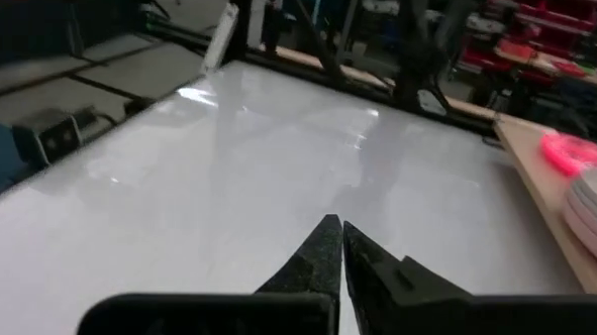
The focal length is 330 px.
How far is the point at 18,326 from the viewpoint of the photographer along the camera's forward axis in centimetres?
20.4

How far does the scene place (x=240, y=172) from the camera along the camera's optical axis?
1.216ft

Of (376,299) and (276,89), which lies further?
(276,89)

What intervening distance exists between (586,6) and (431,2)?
3.534m

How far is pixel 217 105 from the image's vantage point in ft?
1.619

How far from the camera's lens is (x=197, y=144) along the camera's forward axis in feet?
1.304

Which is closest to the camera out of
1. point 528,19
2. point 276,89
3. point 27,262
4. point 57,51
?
point 27,262

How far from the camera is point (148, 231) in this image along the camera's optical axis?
0.924 feet

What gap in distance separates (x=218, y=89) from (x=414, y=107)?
1.194 ft

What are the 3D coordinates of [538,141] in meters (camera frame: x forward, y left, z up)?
(0.522, -0.391, 0.042)

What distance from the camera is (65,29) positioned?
237.2cm

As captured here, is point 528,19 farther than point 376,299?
Yes

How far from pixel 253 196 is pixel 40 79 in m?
2.313

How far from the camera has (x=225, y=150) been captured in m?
0.399

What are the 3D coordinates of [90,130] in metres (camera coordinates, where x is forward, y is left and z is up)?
(0.363, 0.229, 0.040)

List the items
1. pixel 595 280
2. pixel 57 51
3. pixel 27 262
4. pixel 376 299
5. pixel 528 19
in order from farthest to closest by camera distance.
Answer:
pixel 528 19, pixel 57 51, pixel 595 280, pixel 27 262, pixel 376 299

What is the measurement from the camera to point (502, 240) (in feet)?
1.215

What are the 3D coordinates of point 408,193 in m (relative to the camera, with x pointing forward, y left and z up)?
(0.407, -0.137, -0.032)

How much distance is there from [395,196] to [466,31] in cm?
22.8

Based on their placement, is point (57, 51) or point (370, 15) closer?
point (370, 15)

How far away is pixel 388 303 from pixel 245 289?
215mm

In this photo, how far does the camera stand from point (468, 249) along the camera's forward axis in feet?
1.133

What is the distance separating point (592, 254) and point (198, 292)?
357 millimetres
